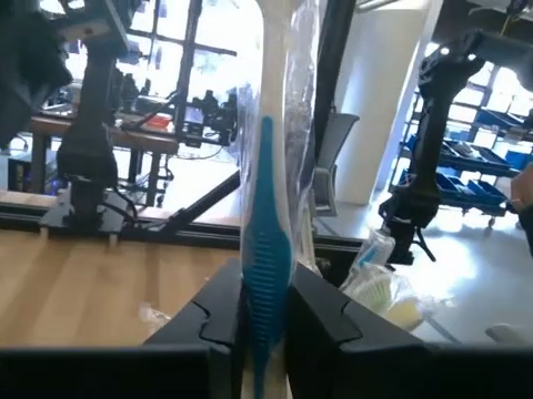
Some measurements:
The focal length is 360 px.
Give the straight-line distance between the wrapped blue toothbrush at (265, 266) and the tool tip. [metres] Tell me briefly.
I estimate 0.028 metres.
